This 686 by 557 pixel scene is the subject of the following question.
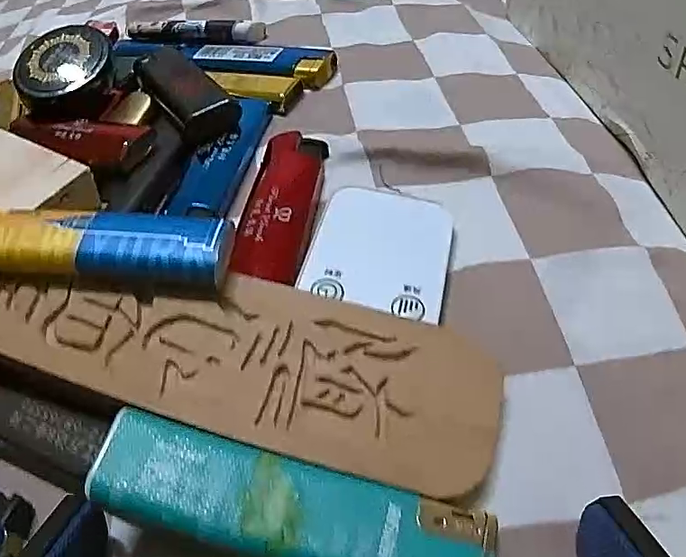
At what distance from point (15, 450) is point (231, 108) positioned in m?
0.137

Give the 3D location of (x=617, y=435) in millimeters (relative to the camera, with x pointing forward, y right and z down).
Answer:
(115, 64, 35)

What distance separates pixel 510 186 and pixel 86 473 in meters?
0.151

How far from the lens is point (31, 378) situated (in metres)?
0.128

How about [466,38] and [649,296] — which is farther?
[466,38]

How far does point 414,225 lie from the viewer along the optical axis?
0.535 feet

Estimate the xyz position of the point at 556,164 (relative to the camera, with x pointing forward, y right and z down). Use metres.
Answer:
(0.185, 0.075, -0.042)

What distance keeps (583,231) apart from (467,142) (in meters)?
0.056

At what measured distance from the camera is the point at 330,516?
0.097m

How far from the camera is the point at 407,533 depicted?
0.096 meters

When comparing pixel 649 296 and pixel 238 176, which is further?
pixel 238 176

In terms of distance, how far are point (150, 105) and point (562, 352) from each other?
0.191m

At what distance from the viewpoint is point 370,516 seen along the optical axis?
9.8cm

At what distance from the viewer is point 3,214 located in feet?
0.453

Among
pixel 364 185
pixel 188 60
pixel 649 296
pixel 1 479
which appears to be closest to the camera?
pixel 1 479

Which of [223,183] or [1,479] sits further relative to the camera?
[223,183]

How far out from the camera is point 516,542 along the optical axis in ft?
0.331

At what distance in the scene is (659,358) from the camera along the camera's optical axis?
13.0cm

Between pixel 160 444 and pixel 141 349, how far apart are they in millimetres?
27

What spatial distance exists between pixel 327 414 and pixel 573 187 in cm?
11.9

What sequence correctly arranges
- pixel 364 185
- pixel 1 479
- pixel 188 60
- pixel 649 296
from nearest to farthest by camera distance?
pixel 1 479, pixel 649 296, pixel 364 185, pixel 188 60

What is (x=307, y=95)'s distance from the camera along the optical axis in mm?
226

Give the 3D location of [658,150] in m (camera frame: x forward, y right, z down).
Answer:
(0.175, 0.113, -0.049)
